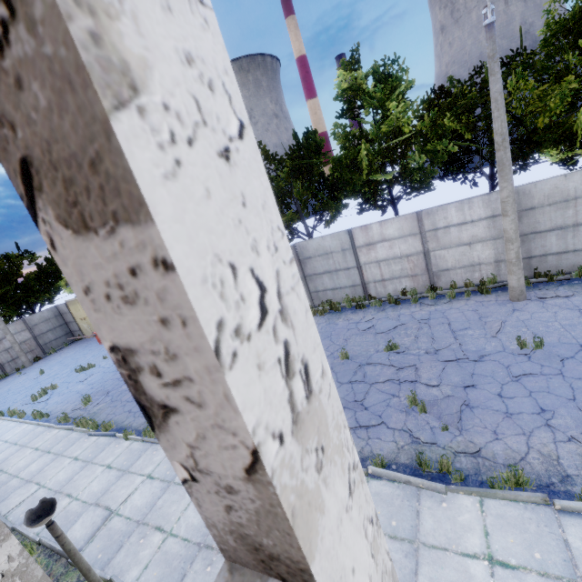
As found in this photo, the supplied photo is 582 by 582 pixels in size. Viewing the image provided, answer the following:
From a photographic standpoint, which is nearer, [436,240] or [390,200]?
[436,240]

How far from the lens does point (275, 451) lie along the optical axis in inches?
23.4

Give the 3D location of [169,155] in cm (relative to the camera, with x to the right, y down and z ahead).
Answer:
(-19, -22, 47)

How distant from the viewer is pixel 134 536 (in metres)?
6.54

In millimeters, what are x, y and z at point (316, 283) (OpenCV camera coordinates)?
(1333, -412, 15508)

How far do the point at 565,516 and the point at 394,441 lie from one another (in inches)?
113

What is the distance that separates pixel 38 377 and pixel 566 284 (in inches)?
1181

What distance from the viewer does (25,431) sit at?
1316 centimetres

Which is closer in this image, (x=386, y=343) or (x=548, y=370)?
(x=548, y=370)

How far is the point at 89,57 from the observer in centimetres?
38

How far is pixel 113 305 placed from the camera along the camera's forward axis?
21.6 inches

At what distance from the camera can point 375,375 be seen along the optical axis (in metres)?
9.07

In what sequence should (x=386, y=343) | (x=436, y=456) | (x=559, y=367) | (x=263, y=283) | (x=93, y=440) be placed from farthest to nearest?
(x=93, y=440) → (x=386, y=343) → (x=559, y=367) → (x=436, y=456) → (x=263, y=283)

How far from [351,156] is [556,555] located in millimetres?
14570

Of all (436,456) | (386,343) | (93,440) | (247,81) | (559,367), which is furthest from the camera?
(247,81)

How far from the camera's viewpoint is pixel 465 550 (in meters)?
4.50

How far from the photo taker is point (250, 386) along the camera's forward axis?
1.82 ft

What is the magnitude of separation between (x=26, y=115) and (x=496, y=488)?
283 inches

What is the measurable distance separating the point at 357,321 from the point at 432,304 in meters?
3.14

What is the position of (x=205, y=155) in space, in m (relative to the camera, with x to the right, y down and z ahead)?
(-0.16, -0.25, 0.54)

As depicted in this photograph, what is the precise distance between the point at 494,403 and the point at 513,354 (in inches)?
82.7

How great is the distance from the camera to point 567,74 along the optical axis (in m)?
11.6
